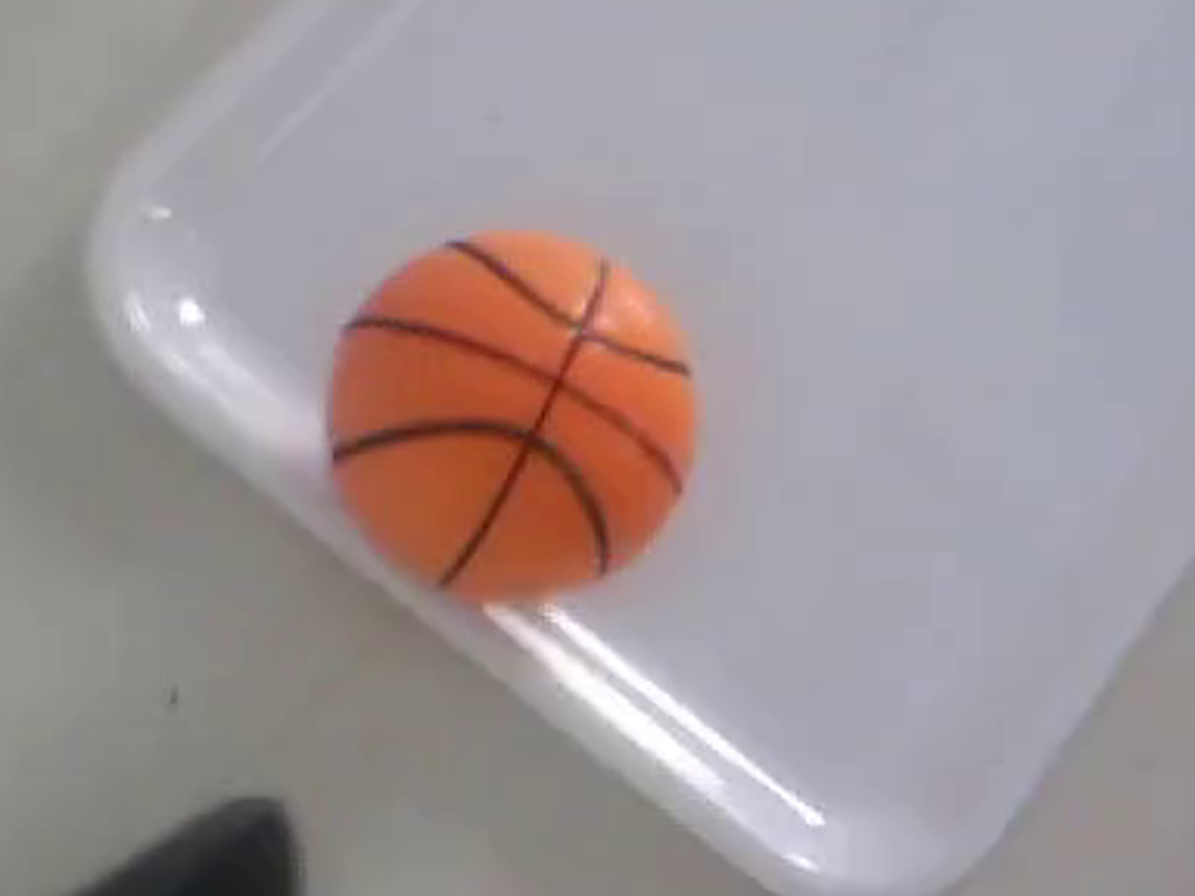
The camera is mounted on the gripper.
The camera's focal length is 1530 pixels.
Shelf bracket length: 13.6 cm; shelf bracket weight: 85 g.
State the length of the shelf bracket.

13.6 cm

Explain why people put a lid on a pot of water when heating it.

A lid traps heat and steam, so the water boils faster.

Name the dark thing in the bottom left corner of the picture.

It looks like the dark, rounded tip of a gripper finger.

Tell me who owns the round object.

Can't tell from the photo.

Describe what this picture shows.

A small orange ball with black basketball lines sits near the edge of a shiny white tray on a pale surface.

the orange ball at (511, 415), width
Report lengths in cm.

5.8 centimeters wide.

